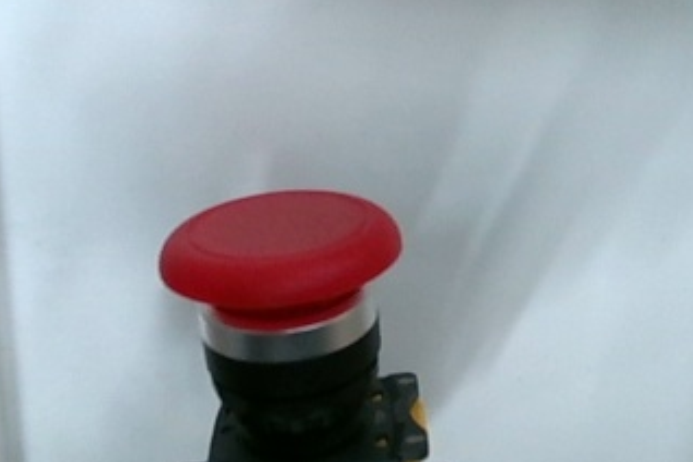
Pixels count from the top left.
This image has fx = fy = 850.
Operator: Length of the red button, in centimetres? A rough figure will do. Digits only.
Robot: 4
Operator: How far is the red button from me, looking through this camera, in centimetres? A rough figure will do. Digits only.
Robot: 13
